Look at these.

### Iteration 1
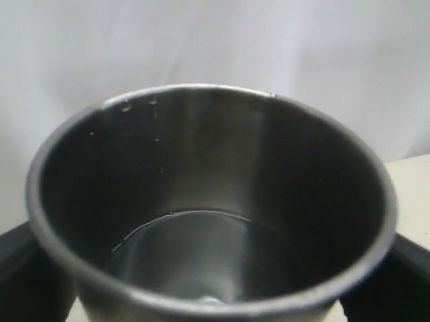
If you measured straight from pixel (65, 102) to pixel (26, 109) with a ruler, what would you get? 22 millimeters.
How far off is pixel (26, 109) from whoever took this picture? 198 millimeters.

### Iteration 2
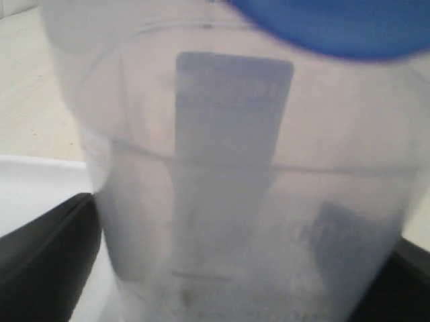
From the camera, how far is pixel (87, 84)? 291 millimeters.
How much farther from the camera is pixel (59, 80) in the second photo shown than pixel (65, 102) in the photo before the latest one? 128 millimeters.
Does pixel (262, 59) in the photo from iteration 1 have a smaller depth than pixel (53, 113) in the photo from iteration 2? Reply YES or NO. YES.
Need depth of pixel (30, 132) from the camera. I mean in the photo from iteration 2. 259 millimeters.
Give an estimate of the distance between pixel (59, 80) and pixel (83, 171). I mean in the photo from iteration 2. 156 millimeters.
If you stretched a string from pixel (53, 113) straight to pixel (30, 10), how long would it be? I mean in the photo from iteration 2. 342 millimeters.
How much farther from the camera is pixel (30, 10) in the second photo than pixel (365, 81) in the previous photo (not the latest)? 242 millimeters.
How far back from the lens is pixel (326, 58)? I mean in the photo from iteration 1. 260 millimeters.
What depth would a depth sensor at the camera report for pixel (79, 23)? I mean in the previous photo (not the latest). 183 millimeters.
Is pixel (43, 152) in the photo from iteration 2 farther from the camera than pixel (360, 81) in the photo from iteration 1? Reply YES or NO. NO.
